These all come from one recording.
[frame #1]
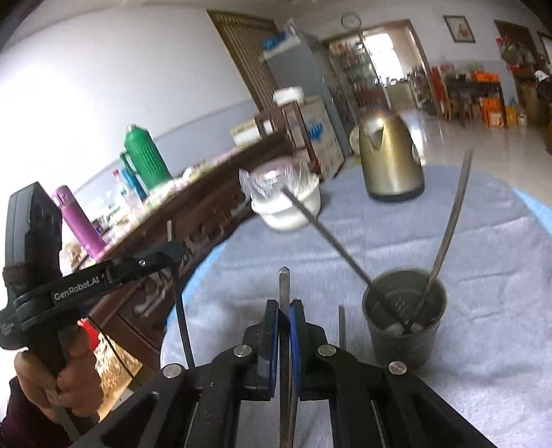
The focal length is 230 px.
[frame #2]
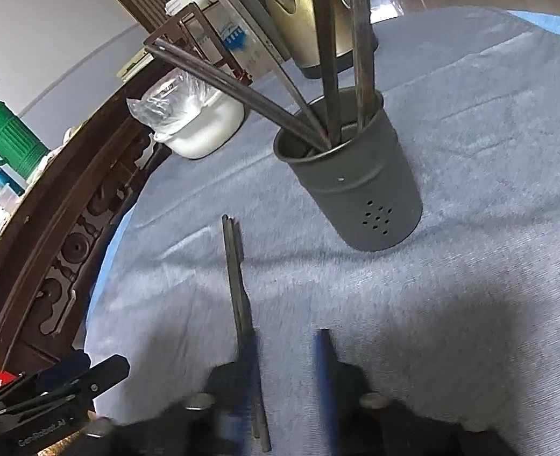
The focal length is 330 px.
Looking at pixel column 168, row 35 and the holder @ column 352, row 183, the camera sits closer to the holder @ column 352, row 183.
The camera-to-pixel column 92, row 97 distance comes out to one hundred sixty-five centimetres.
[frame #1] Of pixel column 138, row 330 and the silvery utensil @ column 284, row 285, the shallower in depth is the silvery utensil @ column 284, row 285.
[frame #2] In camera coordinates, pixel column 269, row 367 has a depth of twenty-three centimetres.
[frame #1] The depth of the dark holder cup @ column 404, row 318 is twenty centimetres.
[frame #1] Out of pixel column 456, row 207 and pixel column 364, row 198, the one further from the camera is pixel column 364, row 198.
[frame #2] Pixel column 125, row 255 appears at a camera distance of fifty-one centimetres.
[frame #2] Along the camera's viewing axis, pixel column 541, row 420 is eleven centimetres out.
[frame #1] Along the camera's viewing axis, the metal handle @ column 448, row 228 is sixteen centimetres out.
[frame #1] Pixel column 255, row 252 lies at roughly fifty-four centimetres from the camera.
